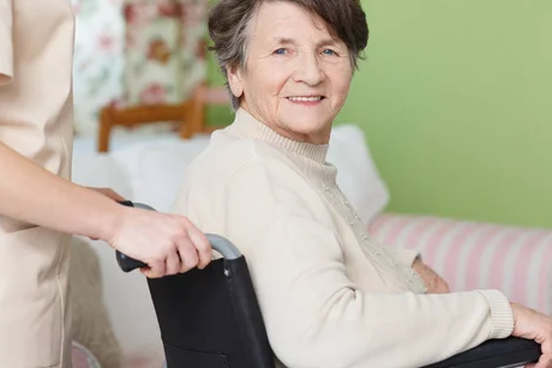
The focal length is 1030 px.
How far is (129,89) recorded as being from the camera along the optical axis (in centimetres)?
390

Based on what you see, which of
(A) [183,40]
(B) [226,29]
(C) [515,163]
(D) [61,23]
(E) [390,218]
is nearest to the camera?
(D) [61,23]

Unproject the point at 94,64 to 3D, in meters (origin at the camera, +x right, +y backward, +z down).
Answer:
(-0.67, -3.82, -0.44)

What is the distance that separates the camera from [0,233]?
3.80 ft

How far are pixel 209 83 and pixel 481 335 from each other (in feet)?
10.5

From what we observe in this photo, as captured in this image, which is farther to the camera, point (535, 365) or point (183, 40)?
point (183, 40)

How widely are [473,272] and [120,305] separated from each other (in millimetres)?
890

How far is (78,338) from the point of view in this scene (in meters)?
2.14

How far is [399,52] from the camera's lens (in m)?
3.77

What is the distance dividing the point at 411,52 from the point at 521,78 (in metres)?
0.44

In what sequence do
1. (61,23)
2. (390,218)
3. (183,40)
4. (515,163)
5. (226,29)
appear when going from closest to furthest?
(61,23)
(226,29)
(390,218)
(515,163)
(183,40)

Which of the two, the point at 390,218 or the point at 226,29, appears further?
the point at 390,218

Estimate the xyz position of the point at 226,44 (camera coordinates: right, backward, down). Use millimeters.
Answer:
(-76, -1568, -211)

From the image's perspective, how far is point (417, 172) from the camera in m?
3.75

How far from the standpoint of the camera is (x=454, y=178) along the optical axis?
3.67 m

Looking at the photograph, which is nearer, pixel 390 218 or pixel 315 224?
pixel 315 224

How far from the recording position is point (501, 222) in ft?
11.8

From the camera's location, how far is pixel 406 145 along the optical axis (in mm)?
3777

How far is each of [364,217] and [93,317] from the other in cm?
94

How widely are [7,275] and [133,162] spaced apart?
1.45m

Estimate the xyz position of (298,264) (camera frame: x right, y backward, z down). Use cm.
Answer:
(3, -128, 10)

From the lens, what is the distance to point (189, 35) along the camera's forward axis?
164 inches

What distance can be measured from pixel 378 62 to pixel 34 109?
9.00ft
